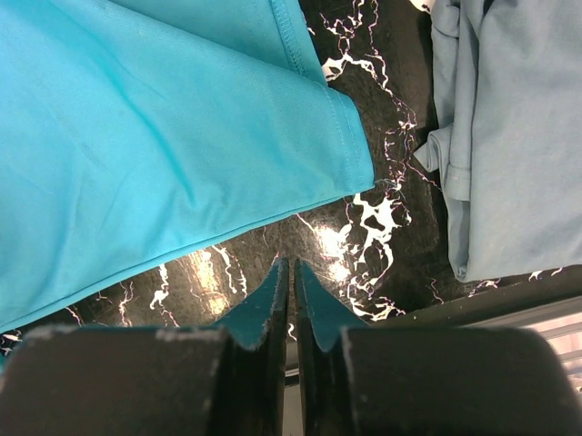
Prompt: Where does the teal fabric near (168, 127) sit, left or right, with respect to the gripper?
Response: Left.

Prompt: What forward advance puts the fingertips level with the teal fabric near (168, 127)? In mm, please.
Response: Roughly 132 mm.

